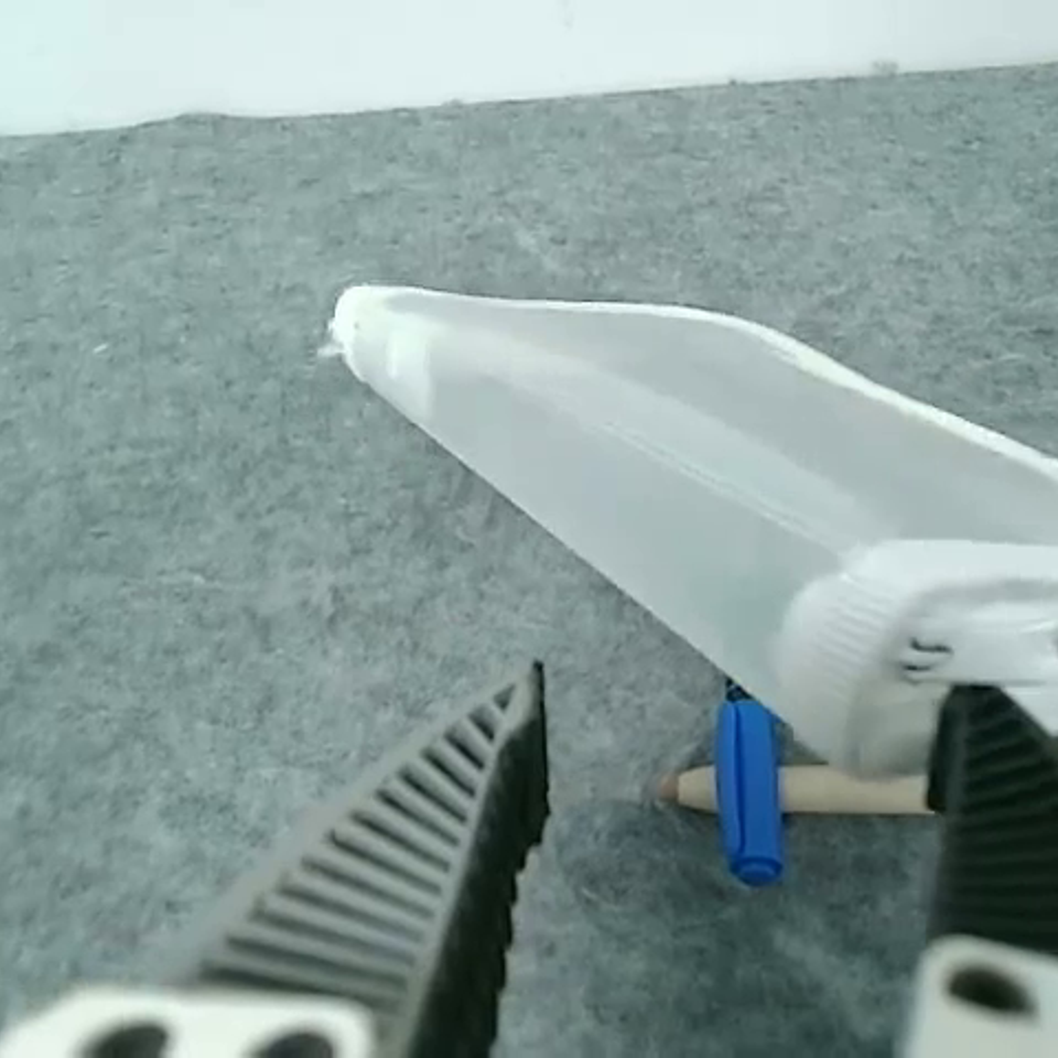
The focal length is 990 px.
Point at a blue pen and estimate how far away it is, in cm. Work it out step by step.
Position in the image: (746, 790)
Edges: (718, 786), (777, 782)
Apparent size = sqrt((777 - 718)^2 + (786 - 782)^2) = 59 px
Real size ≈ 1.3 cm
Depth = focal length * real size / apparent size = 990 * 1.3 / 59 = 21.8 cm
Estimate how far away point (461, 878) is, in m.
0.09
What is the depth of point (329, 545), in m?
0.28
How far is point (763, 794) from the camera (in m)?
0.21
